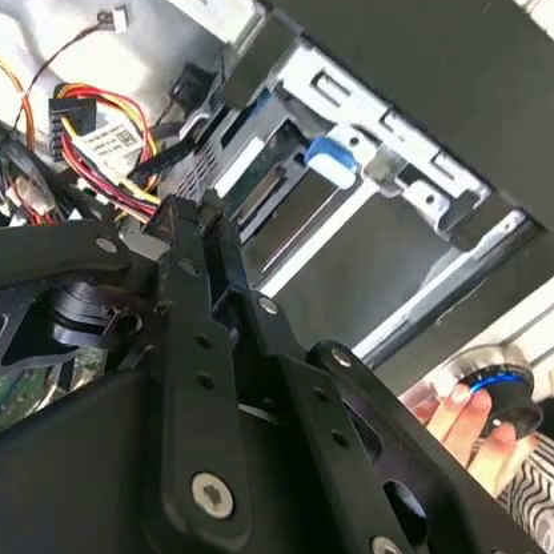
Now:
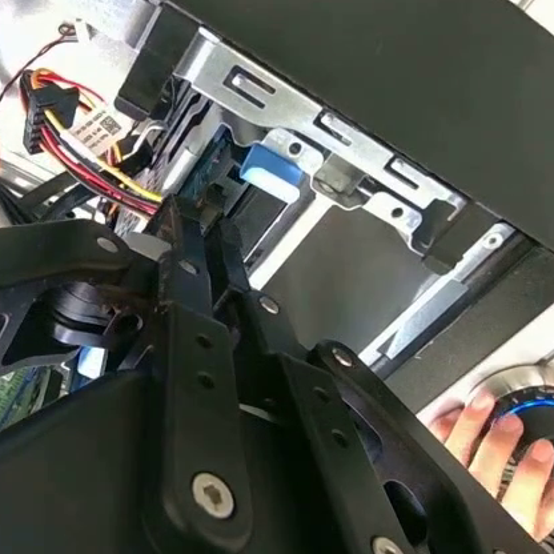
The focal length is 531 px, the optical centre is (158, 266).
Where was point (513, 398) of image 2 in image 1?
[478, 375]
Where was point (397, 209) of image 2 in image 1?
[430, 197]
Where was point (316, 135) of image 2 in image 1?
[377, 131]
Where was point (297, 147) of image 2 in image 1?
[356, 140]
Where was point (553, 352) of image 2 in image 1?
[514, 334]
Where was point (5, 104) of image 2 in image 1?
[39, 86]
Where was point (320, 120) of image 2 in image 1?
[383, 119]
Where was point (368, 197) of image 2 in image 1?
[402, 187]
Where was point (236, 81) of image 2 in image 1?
[319, 83]
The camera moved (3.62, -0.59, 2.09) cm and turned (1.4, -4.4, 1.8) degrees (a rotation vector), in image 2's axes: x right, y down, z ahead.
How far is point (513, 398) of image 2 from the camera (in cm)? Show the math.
Same point in image 1: (478, 375)
Lens distortion: too large to triangulate
Depth by eye ≈ 36.9 cm
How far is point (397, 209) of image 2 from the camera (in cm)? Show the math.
Same point in image 1: (430, 197)
Lens distortion: small
With the camera's turn undone = (430, 197) rotated by (-1.4, 4.4, -1.8) degrees = (480, 198)
Parallax in x = 480 − 397 = 83 px
Pixels from centre = 480 − 158 = 322 px
Depth = (focal length × move right − pixels from centre × move ahead) ÷ parallax = (531 × 3.62 − 322 × 2.09) ÷ 83 = (1922.22 − 672.98) ÷ 83 = 1249.24 ÷ 83 = 15.1 cm
